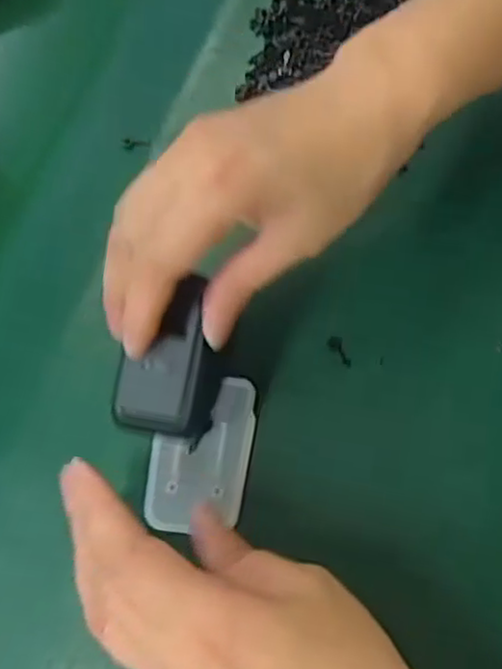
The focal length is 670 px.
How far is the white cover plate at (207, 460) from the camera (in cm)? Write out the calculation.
Edges: (246, 378), (224, 523)
Physical size ≈ 6.7 cm
Size in pixels = √((246 - 224)² + (523 - 378)²) = 147 px
Distance from the camera = focal length × physical size / size in pixels = 670 × 6.7 / 147 = 30.5 cm
